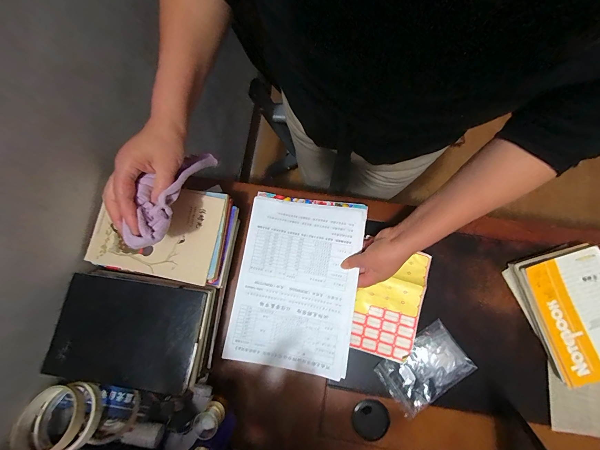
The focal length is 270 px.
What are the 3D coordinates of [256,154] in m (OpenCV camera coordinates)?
(-0.217, -0.350, 1.340)

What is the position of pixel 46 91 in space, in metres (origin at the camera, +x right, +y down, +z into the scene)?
(-0.325, -0.171, 0.345)

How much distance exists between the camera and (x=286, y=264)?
50.6cm

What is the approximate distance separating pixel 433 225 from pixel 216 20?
397 millimetres

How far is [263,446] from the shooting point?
465 millimetres

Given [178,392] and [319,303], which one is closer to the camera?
[178,392]

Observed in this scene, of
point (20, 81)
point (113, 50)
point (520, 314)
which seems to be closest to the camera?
point (20, 81)

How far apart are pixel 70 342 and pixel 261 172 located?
1.048 m

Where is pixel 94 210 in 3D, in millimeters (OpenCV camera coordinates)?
(-328, -23, 431)

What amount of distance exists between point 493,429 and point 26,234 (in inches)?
30.25

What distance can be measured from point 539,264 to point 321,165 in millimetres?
479

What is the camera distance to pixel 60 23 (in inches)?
14.21

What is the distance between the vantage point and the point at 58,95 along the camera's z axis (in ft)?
1.188

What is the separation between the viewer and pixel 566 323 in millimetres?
450

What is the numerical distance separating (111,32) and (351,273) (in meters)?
0.577

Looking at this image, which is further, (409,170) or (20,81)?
(409,170)

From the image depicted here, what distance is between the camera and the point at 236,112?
104.8 cm

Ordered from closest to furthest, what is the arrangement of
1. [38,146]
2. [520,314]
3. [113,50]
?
[38,146] < [113,50] < [520,314]

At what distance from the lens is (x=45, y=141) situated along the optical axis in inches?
14.02

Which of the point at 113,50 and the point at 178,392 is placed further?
the point at 113,50

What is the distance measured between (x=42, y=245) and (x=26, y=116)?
0.164 metres

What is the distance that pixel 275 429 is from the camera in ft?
1.567

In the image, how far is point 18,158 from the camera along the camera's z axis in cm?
32.8
